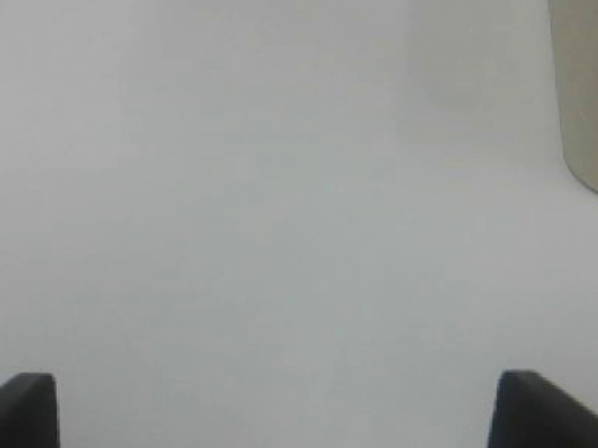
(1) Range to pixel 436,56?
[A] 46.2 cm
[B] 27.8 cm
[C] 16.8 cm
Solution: [A]
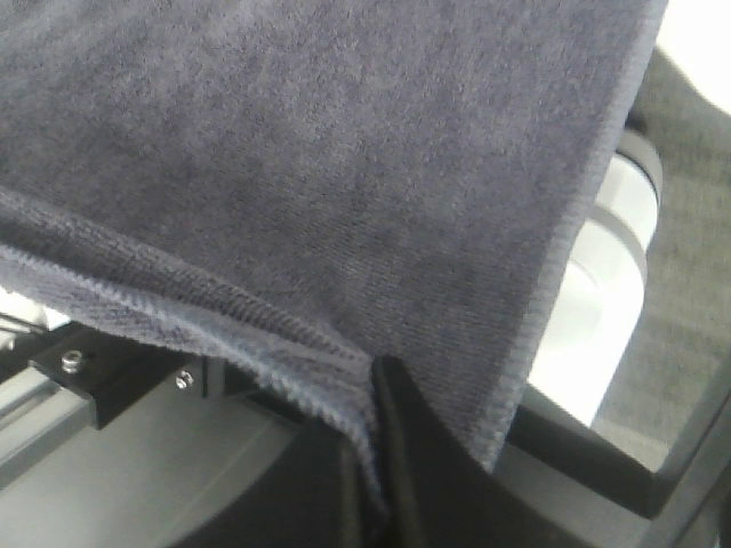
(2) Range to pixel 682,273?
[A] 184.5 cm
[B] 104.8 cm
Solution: [B]
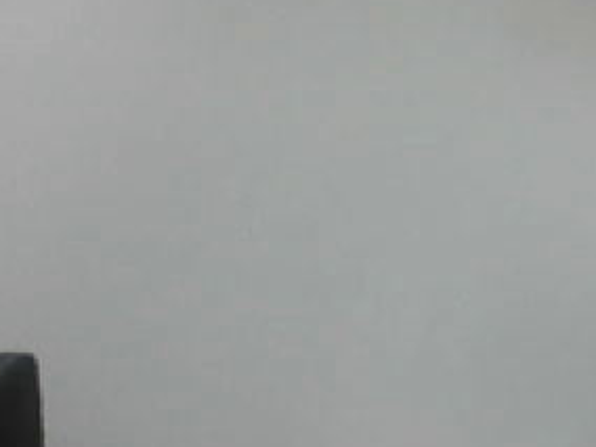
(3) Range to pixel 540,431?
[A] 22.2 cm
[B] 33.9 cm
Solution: [B]
